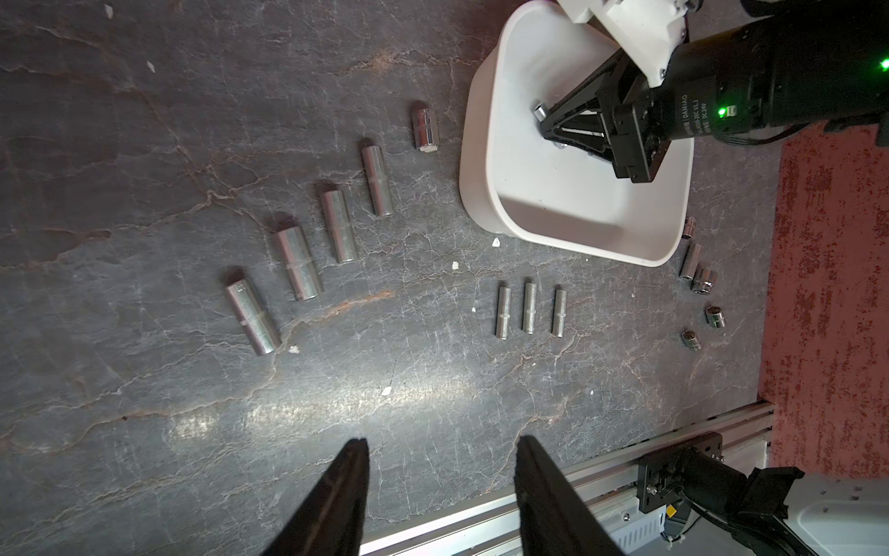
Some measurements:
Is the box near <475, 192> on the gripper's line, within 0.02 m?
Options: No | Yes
No
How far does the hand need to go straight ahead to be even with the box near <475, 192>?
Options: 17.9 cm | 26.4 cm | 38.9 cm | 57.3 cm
17.9 cm
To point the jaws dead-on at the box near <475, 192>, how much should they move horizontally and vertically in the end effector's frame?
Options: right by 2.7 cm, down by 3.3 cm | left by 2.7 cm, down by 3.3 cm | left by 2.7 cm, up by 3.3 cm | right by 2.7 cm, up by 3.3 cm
right by 2.7 cm, up by 3.3 cm
